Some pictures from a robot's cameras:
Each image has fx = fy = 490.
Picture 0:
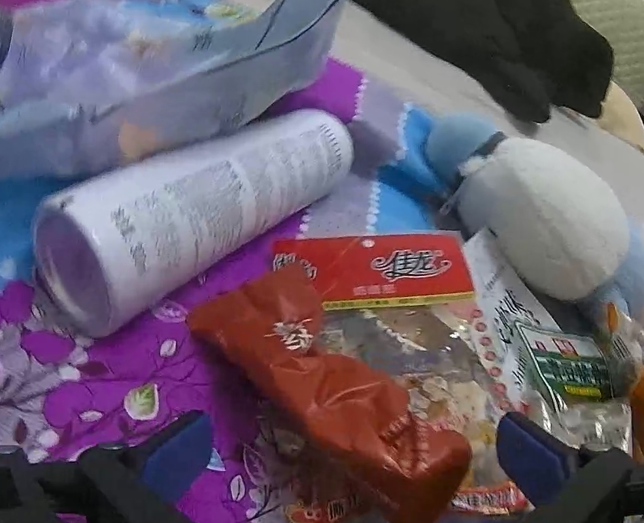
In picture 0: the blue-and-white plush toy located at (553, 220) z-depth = 30.2cm
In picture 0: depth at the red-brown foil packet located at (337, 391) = 17.0cm
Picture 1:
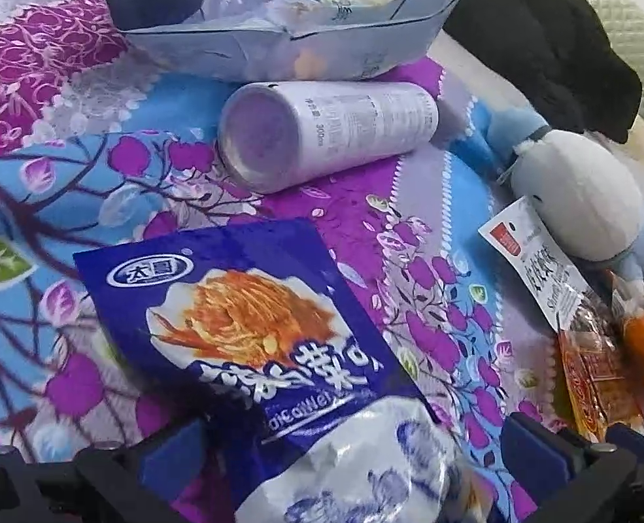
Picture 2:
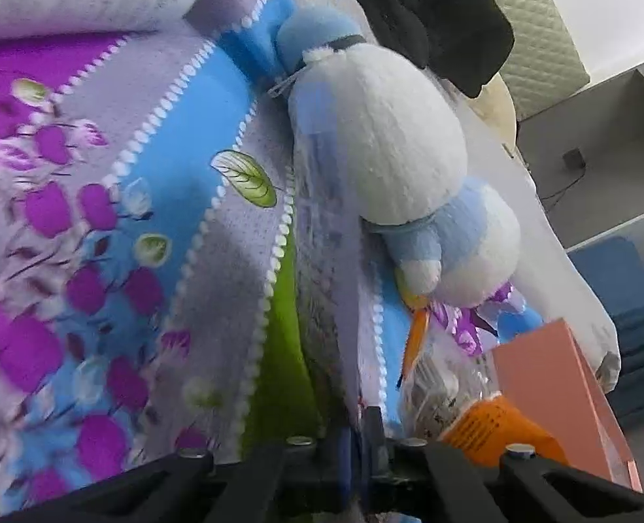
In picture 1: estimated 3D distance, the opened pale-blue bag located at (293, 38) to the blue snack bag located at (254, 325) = 17.1cm
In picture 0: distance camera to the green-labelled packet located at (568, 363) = 28.6cm
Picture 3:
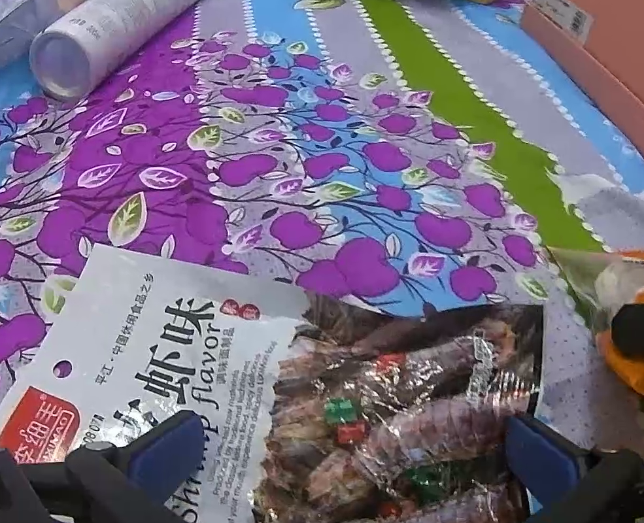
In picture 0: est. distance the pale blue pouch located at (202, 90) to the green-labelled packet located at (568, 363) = 26.7cm
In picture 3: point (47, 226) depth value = 20.3cm
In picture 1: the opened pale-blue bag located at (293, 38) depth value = 24.7cm
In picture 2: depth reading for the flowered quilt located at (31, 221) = 15.2cm
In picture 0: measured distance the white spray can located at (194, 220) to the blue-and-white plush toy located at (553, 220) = 23.1cm
